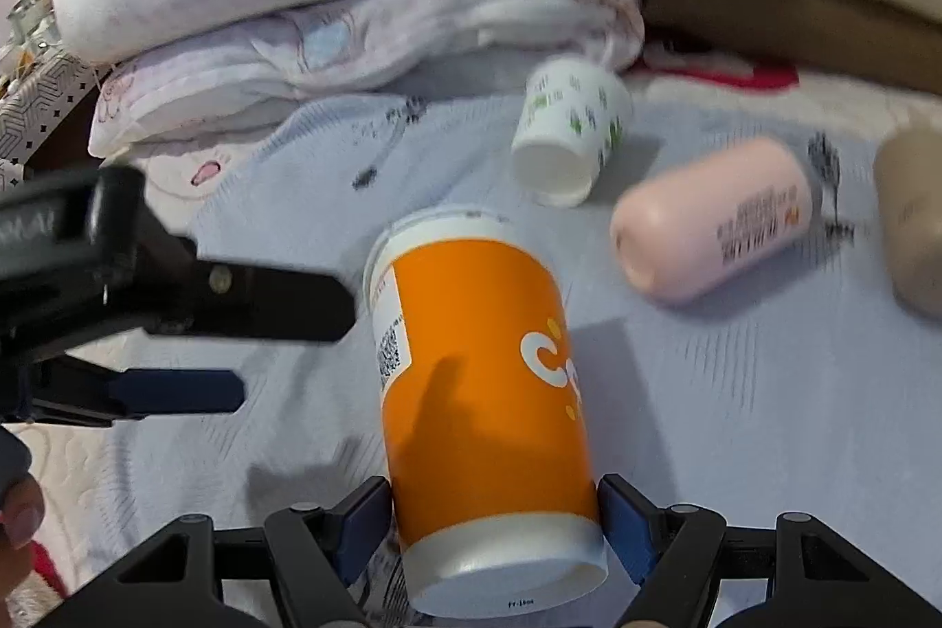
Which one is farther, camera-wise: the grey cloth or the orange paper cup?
The grey cloth.
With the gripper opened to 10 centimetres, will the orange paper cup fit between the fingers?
Yes.
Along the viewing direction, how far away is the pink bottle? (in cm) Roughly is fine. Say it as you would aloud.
Twenty-one centimetres.
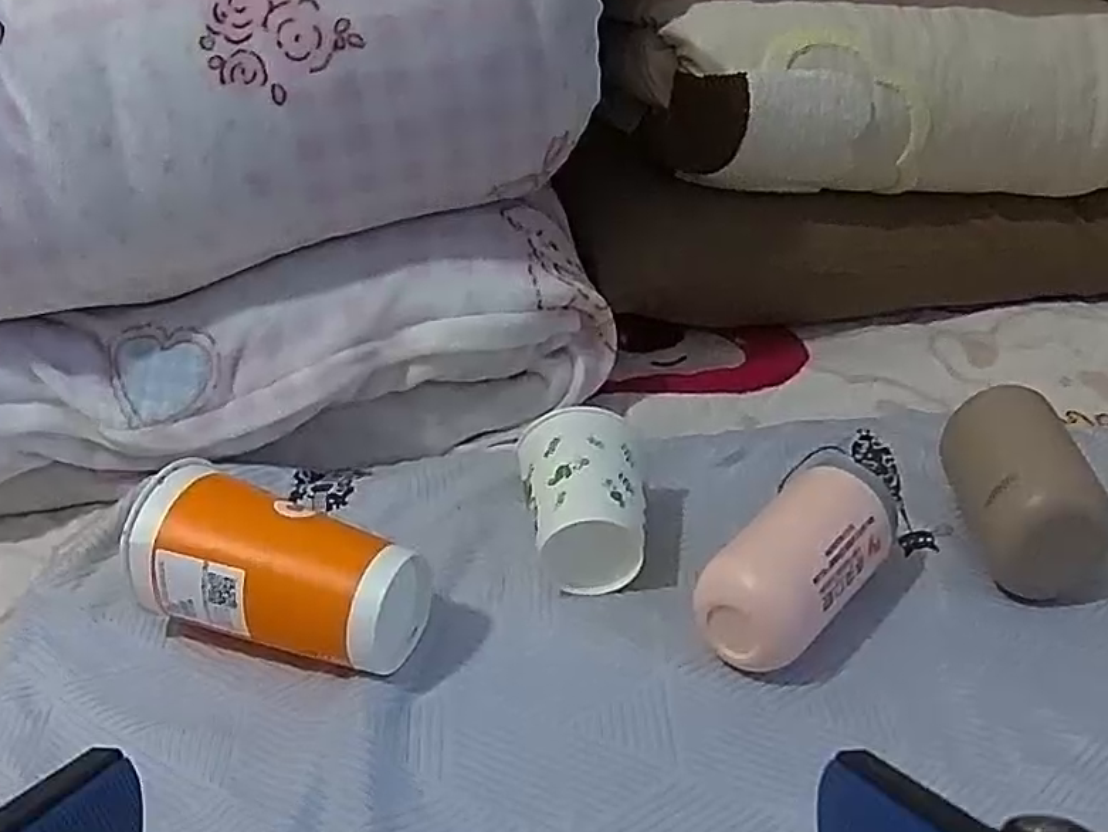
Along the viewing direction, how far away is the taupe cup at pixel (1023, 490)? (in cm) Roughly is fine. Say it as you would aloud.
Forty-seven centimetres.
